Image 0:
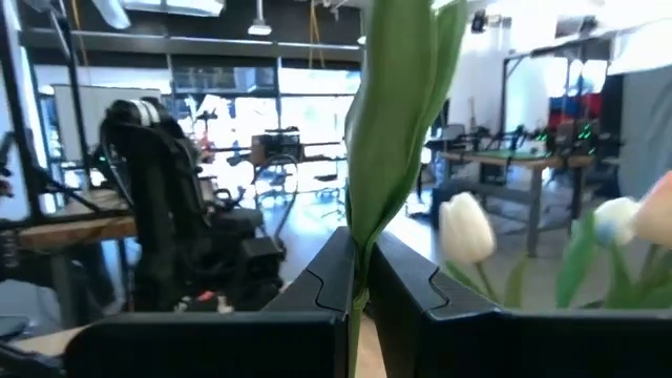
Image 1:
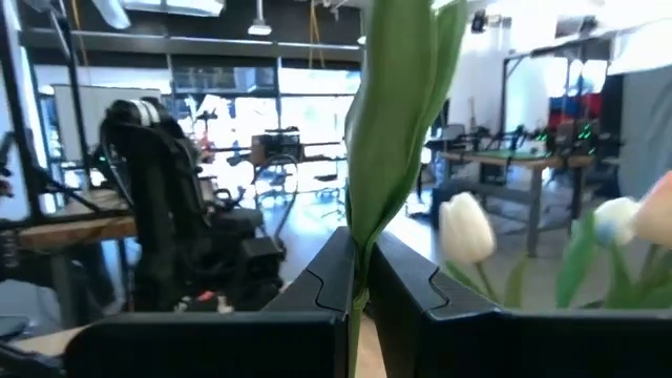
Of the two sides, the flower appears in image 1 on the right.
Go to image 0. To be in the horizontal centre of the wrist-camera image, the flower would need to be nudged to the left.
